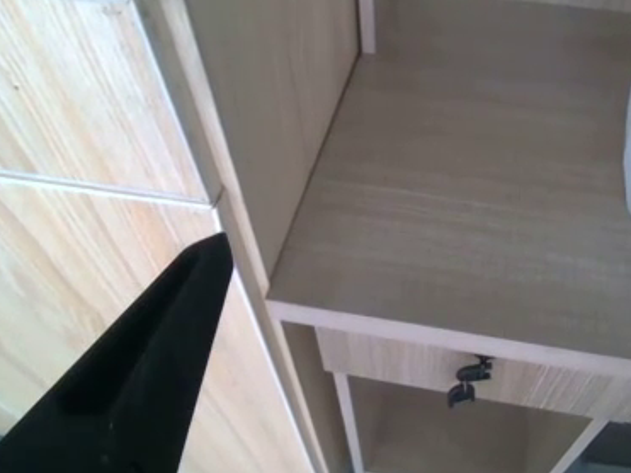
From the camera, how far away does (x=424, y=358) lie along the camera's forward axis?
18.59 inches

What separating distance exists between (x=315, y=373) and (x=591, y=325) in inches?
12.34

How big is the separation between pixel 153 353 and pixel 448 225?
1.295 feet

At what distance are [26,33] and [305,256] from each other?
0.241 meters

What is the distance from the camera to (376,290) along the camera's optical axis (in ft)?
1.429

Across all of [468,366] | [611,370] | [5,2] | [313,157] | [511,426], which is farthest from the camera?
[511,426]

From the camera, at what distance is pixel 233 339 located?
497mm

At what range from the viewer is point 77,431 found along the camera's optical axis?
85mm

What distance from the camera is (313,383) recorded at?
0.621 m

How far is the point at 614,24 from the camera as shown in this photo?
2.042 ft

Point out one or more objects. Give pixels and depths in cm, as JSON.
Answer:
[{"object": "keyed drawer", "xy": [465, 381], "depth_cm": 44.5}]

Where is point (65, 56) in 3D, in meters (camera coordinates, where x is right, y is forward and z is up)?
(-0.119, 0.299, 0.086)

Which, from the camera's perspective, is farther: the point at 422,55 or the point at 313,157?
the point at 422,55

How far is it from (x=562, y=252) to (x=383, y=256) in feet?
0.482

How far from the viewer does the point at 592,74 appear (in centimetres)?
57.1

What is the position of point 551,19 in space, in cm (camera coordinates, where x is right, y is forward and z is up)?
(27.7, 63.6, 25.3)

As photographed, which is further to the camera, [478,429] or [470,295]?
[478,429]

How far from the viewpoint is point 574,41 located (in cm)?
60.9
